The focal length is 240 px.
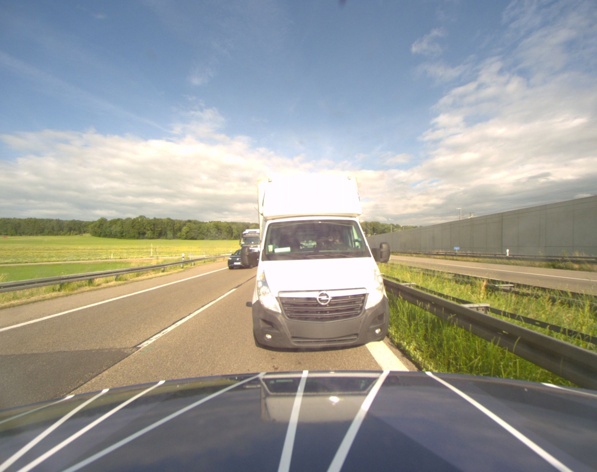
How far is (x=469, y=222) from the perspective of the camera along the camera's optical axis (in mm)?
34462

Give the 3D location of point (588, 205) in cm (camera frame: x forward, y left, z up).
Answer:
(1993, -2501, 262)

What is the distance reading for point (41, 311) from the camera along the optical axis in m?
7.58

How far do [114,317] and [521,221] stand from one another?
3612cm

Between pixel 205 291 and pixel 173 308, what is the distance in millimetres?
2728

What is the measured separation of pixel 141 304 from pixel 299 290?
733 cm

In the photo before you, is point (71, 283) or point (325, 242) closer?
point (325, 242)

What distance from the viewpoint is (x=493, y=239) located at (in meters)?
30.0

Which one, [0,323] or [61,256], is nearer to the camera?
[0,323]

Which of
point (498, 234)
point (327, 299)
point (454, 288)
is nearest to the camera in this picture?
point (327, 299)

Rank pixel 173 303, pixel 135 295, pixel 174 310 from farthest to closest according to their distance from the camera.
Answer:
pixel 135 295 → pixel 173 303 → pixel 174 310

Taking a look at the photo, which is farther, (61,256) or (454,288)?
(61,256)

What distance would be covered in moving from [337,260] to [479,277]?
13.2m

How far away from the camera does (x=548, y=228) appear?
23234mm

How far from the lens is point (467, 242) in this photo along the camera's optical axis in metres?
34.8

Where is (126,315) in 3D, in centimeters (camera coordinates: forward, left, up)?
(656, 467, -218)

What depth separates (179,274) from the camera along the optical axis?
1749cm

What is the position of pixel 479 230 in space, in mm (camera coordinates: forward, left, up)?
(32579, -25251, 743)

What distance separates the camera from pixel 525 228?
25.7m

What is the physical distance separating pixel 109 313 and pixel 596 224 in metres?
33.0

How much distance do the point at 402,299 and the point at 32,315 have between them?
1007 centimetres

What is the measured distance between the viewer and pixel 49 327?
19.1ft

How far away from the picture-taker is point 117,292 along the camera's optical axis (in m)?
10.8
